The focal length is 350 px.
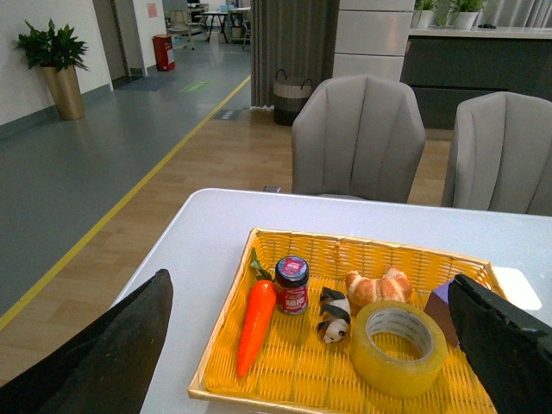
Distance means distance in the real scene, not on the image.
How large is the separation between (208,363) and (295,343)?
0.136 m

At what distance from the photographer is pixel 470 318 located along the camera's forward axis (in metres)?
0.088

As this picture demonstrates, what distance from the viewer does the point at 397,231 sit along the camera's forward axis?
720mm

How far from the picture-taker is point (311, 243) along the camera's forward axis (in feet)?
1.878

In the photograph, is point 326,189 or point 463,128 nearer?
point 463,128

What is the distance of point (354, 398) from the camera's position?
0.406 metres

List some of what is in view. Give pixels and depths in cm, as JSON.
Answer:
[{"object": "tape", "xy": [398, 345], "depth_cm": 46.6}]

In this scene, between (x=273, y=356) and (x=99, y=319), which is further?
(x=273, y=356)

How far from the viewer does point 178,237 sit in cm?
70.1

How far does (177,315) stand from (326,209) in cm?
41.8

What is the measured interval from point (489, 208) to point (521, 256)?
402 mm

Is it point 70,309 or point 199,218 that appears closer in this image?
point 199,218

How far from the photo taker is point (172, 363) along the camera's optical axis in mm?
456

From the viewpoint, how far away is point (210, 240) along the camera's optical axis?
0.696 m

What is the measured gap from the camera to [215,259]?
25.40 inches

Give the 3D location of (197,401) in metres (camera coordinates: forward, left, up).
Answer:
(0.412, 0.093, -0.229)

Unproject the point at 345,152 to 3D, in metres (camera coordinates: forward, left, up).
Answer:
(1.058, -0.216, 0.182)

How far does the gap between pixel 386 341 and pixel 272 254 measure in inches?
8.66
